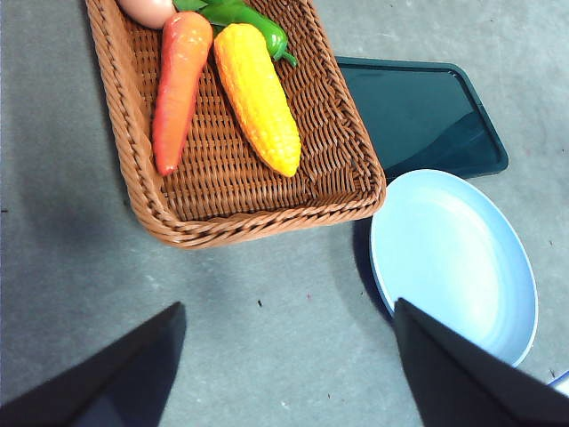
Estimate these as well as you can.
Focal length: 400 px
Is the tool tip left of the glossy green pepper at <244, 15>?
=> No
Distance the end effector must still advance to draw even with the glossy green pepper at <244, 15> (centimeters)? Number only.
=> 30.2
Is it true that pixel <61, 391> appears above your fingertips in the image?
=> No
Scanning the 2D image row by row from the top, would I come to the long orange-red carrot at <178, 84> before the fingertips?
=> Yes
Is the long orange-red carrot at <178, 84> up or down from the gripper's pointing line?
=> up
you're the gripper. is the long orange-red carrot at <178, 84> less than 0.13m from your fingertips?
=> No
